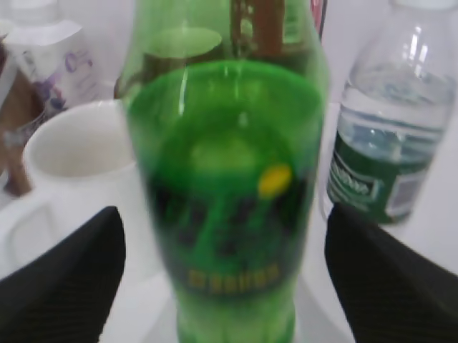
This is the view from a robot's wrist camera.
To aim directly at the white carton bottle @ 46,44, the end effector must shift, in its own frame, up.
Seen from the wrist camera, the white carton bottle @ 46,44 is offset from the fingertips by 18.0 cm left.
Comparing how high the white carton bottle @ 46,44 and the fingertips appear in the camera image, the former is higher.
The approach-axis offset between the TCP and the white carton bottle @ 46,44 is 28.5 cm.
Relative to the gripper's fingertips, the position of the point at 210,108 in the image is higher.
